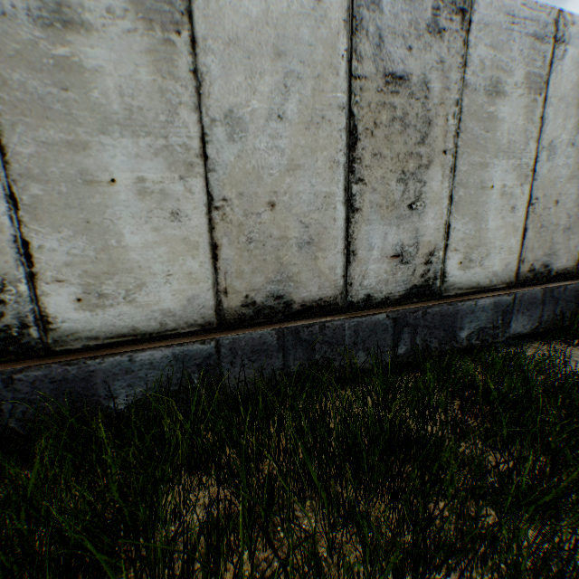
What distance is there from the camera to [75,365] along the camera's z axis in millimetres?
2156

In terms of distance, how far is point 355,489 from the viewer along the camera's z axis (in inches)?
69.2

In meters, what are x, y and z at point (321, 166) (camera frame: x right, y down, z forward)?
(0.28, -1.06, 2.50)

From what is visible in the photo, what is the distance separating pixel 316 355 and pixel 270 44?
2.61m

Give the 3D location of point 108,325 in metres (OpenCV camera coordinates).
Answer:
(-1.38, 0.27, 2.21)

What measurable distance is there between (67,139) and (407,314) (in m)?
3.25

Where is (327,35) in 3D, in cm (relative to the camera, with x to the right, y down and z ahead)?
(30, -200, 229)

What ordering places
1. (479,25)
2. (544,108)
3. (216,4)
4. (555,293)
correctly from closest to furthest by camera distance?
(216,4) < (479,25) < (544,108) < (555,293)

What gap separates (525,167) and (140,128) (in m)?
3.96

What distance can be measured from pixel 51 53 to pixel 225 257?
1625 mm

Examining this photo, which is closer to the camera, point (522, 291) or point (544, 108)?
point (544, 108)

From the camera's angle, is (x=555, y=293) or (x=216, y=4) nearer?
(x=216, y=4)

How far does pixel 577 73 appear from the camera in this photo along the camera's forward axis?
3.27 metres

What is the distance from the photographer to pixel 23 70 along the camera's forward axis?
1746mm

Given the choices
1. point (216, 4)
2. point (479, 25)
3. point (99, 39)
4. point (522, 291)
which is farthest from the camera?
point (522, 291)

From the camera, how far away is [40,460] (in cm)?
195

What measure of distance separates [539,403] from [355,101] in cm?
276

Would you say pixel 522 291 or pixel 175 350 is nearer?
pixel 175 350

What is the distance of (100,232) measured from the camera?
6.76 feet

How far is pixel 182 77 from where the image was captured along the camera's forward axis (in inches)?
79.7

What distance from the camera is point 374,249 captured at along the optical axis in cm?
286

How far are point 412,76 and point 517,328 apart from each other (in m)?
3.34

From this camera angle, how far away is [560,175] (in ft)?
11.6
